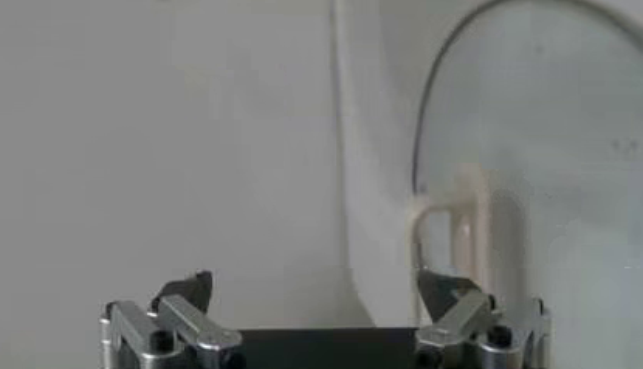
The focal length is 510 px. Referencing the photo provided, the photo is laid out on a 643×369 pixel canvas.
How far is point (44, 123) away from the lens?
59.4 cm

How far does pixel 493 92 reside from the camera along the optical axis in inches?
11.68

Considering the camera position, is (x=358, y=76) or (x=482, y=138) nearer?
(x=482, y=138)

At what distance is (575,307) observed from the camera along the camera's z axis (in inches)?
10.09

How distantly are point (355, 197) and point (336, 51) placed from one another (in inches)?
7.29

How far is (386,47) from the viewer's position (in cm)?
46.5

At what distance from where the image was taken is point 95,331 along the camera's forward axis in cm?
67.7

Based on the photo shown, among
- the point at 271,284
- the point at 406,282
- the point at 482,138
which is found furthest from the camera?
the point at 271,284

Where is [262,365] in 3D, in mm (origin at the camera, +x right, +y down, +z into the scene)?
(-19, 56, 160)

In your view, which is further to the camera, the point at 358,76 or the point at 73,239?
the point at 73,239

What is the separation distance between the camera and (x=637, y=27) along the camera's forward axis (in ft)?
0.65

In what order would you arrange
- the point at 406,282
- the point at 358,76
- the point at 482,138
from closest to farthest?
the point at 482,138 → the point at 406,282 → the point at 358,76

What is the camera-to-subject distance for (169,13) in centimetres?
59.1

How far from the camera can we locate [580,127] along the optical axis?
0.23 meters

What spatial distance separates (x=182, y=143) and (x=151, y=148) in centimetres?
3.9

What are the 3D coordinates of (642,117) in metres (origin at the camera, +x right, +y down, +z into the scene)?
(0.123, -0.026, 0.202)

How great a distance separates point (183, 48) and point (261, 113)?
12.5 cm

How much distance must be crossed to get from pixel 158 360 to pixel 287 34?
53.4 cm

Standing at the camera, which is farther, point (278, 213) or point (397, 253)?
point (278, 213)

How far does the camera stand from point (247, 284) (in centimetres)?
70.7

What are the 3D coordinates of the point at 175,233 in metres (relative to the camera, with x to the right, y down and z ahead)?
(-0.193, 0.064, 0.665)

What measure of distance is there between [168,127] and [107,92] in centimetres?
8.4

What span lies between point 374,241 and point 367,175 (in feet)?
0.24
